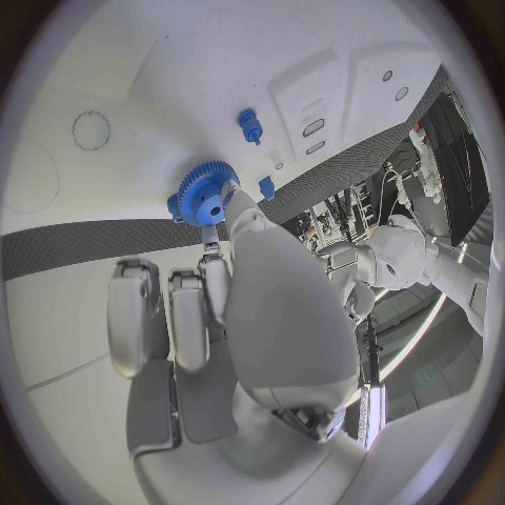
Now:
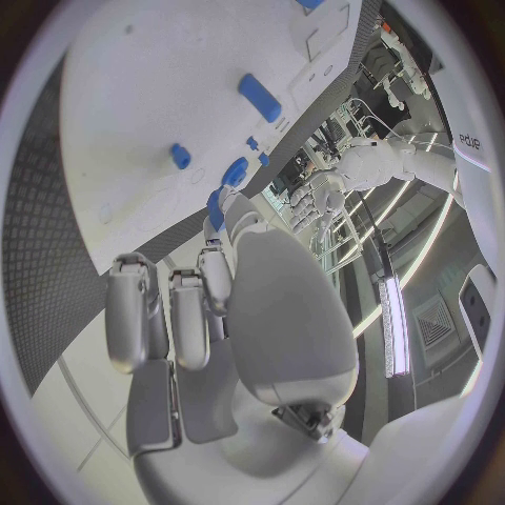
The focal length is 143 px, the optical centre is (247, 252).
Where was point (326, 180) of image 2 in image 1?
[355, 261]
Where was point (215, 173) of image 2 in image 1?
[154, 151]
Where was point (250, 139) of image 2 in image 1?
[253, 114]
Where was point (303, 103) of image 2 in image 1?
[352, 128]
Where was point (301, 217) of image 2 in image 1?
hidden
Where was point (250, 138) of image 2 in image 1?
[253, 112]
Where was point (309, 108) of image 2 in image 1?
[348, 152]
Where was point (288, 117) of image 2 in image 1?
[329, 132]
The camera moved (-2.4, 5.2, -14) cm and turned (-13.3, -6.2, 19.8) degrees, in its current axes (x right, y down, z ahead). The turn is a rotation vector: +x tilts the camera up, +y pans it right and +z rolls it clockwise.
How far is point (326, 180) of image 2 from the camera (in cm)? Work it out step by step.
Match in image 1: (355, 261)
Lens distortion: too large to triangulate
Depth ≈ 28.3 cm
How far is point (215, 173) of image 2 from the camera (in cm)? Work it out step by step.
Match in image 1: (154, 151)
Lens distortion: too large to triangulate
Depth ≈ 21.3 cm
